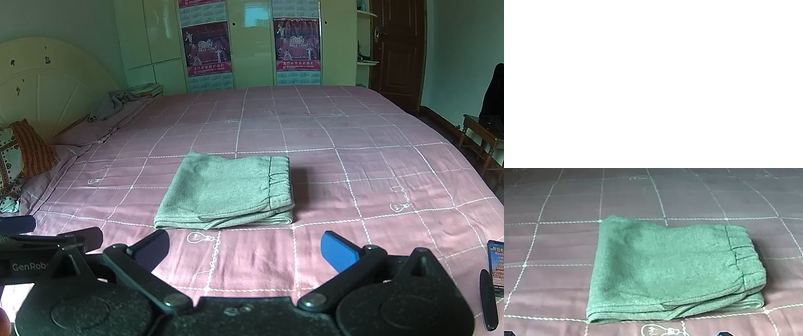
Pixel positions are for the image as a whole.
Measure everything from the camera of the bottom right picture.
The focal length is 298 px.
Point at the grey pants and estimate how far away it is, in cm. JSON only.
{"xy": [673, 266], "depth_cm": 52.2}
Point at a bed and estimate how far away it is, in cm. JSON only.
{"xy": [756, 179], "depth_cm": 90.7}
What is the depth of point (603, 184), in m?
0.886
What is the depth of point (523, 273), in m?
0.581
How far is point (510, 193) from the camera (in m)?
0.876
